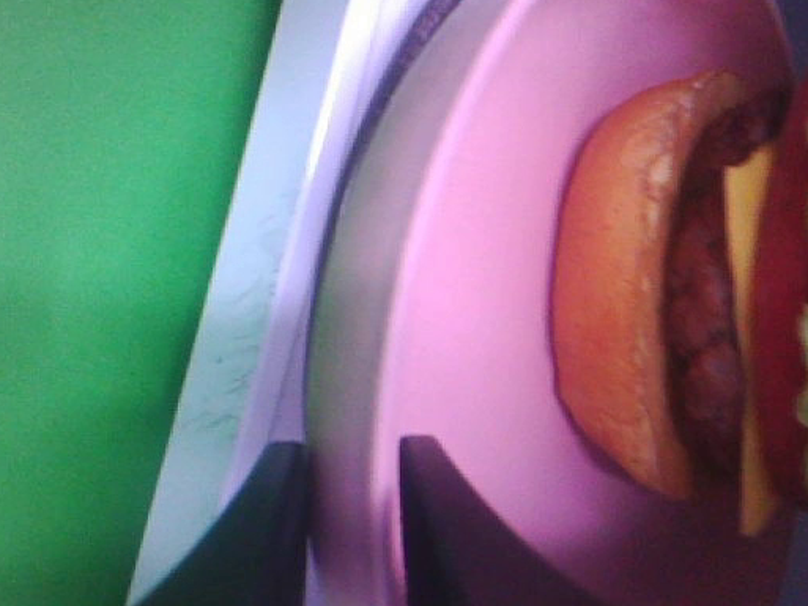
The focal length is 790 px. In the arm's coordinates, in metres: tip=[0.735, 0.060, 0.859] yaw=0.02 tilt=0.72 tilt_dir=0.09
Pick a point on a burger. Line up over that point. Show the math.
Burger: at (692, 285)
Where the gripper would land: (84, 331)
Offset right in the image ≈ 0.093 m
Offset up in the image ≈ 0.016 m
Image right, in the arm's axes = (cos(yaw), sin(yaw)) = (cos(0.02), sin(0.02)) = (1.000, 0.020)
Image up, in the arm's axes = (-sin(yaw), cos(yaw)) = (-0.020, 1.000)
Move = offset right × image right + offset up × image up = 0.093 × (1.000, 0.020) + 0.016 × (-0.020, 1.000) = (0.093, 0.018) m
New position = tip + move = (0.735, 0.060) + (0.093, 0.018) = (0.828, 0.078) m
Distance to move = √(0.093² + 0.018²) = 0.095 m
Lined up before moving (within 0.02 m)? 0.095 ≥ 0.02, so no
